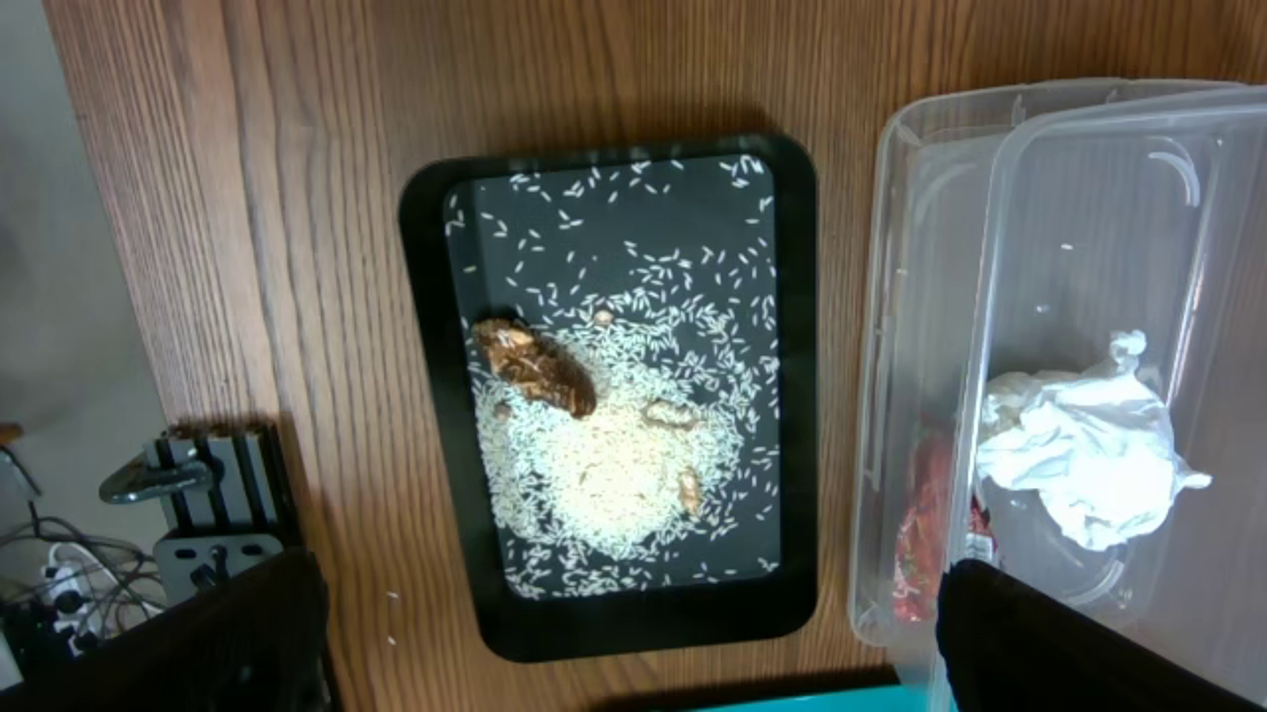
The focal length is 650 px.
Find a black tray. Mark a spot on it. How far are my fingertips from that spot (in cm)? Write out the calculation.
Where the fingertips would meet: pixel (631, 585), depth ≈ 9.5 cm
Black tray: pixel (759, 604), depth ≈ 39.4 cm
Ahead = object depth - fingertip depth = 39.4 - 9.5 = 29.9 cm
Right of the fingertips ≈ 7.6 cm
Down from the fingertips ≈ 11.8 cm
Distance = sqrt(ahead^2 + right^2 + down^2) = sqrt(29.9^2 + 7.6^2 + 11.8^2) = 33.0 cm
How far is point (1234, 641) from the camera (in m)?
0.421
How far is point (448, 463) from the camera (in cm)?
35.5
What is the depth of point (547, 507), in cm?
37.0
